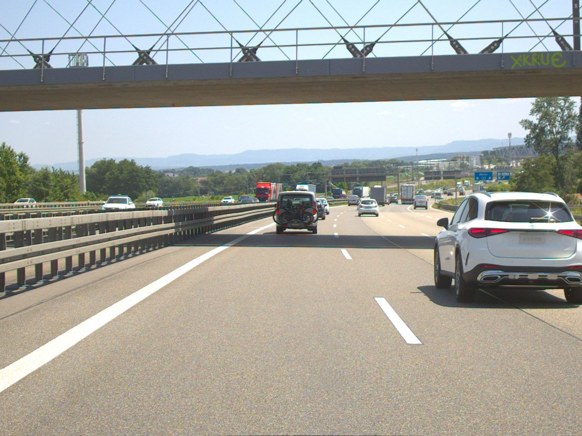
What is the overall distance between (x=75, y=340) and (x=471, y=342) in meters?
4.20

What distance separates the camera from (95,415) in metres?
8.61

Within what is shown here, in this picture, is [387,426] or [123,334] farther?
[123,334]

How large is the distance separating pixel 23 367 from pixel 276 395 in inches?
108

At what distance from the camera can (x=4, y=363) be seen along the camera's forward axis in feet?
37.4

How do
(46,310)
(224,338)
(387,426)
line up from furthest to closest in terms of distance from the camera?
(46,310)
(224,338)
(387,426)

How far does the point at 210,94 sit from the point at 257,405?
3981 cm

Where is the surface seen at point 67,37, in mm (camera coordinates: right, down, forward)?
(-7726, -6226, 43278)

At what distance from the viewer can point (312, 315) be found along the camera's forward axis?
1598 cm

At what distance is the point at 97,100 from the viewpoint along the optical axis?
51.4m

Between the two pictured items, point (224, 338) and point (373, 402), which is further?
point (224, 338)

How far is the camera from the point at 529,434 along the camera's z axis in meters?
8.21

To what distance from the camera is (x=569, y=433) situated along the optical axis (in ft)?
26.9

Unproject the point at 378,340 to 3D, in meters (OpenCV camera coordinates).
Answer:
(0.93, 1.31, 13.36)

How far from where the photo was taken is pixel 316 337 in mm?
13572

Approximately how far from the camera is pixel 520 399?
31.2 feet

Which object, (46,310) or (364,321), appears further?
(46,310)

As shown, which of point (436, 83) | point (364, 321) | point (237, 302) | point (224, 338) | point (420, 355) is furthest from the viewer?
point (436, 83)

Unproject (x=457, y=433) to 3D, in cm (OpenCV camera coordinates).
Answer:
(107, 137, 799)

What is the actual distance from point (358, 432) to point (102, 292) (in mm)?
11780

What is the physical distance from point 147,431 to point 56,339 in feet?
17.5

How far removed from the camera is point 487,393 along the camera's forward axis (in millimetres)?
9753

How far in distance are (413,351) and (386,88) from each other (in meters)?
34.1
